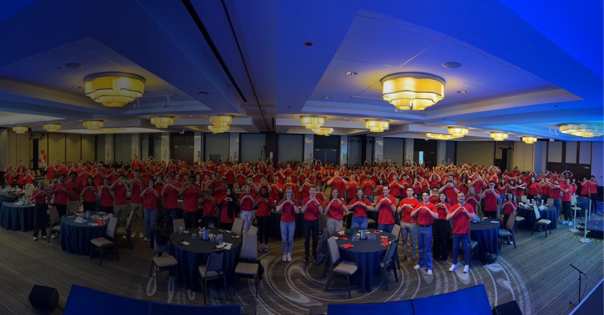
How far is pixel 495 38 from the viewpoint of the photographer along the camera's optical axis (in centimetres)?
265

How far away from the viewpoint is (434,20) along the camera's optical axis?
93.5 inches

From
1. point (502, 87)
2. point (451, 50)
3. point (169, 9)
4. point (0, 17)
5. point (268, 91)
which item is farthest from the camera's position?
point (268, 91)

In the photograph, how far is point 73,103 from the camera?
8086 millimetres

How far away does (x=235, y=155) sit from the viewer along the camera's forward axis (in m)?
22.8

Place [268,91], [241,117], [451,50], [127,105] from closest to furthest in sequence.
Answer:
1. [451,50]
2. [268,91]
3. [127,105]
4. [241,117]

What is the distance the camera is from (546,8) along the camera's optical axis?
2400 millimetres

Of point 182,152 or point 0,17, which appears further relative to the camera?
point 182,152

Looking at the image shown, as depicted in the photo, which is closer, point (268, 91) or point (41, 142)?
point (268, 91)

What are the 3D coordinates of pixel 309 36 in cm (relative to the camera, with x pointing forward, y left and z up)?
(286, -7, 114)

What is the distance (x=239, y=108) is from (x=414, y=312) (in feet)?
23.7

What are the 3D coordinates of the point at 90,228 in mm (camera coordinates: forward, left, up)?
(7121, 4977, -1673)

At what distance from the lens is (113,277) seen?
20.1 ft

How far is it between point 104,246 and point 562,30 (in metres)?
8.40

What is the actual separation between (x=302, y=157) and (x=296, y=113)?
1462 centimetres

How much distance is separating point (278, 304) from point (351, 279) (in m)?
1.60

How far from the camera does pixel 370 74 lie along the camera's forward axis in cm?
555

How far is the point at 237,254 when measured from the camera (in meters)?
5.83

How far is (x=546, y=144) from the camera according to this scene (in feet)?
77.3

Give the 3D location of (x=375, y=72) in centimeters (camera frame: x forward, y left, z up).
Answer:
(537, -131, 152)

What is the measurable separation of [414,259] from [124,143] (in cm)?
2721

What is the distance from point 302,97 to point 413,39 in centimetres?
293

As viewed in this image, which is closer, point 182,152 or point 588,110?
point 588,110
